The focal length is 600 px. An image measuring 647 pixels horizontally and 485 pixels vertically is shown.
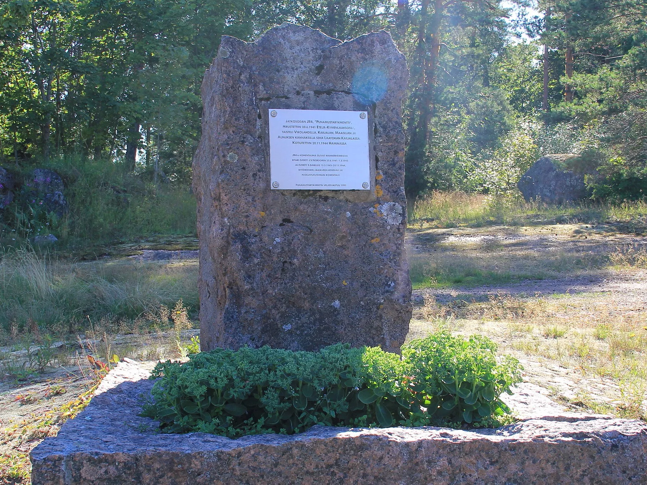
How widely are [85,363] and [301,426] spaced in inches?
115

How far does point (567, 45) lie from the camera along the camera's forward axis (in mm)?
26712

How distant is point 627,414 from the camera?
360cm

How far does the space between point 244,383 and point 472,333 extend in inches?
132

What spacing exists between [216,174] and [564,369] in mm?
2953

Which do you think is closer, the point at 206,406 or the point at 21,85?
the point at 206,406

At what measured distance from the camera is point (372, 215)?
419 cm

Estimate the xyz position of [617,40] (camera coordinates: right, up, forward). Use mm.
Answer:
(9138, 6286, 18672)

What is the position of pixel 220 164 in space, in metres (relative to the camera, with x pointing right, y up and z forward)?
(-0.69, 0.52, 3.97)

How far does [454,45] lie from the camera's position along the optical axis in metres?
23.8

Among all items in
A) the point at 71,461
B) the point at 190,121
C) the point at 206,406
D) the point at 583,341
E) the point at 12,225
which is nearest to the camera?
the point at 71,461

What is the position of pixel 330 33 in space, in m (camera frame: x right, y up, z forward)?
(0.27, 8.02, 22.99)

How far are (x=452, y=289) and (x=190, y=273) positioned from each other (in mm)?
3862

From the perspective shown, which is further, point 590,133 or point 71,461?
point 590,133

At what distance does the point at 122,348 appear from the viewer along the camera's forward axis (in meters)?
5.41

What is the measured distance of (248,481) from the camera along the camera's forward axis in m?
2.39

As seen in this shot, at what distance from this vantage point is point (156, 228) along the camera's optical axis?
15509mm

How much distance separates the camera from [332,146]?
4.18 meters

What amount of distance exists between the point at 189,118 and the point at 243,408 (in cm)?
1756

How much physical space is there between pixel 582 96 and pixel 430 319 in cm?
2625

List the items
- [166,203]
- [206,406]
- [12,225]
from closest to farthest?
[206,406]
[12,225]
[166,203]

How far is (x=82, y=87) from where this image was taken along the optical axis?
742 inches
